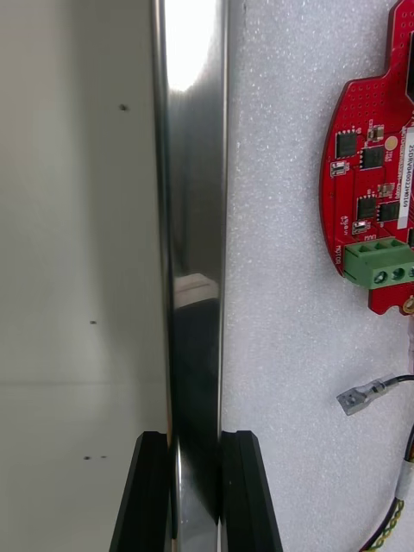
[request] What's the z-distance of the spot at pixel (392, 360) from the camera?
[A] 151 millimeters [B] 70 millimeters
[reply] A
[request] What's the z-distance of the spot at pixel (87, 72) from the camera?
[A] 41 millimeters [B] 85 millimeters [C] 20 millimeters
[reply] B
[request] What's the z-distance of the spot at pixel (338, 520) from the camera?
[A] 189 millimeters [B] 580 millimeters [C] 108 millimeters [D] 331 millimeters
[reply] A
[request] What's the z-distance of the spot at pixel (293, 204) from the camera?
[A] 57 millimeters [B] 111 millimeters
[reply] B
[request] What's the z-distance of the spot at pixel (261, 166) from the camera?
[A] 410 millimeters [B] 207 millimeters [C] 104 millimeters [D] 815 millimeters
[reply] C
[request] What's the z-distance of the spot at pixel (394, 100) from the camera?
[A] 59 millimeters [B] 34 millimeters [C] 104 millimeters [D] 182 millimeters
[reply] C
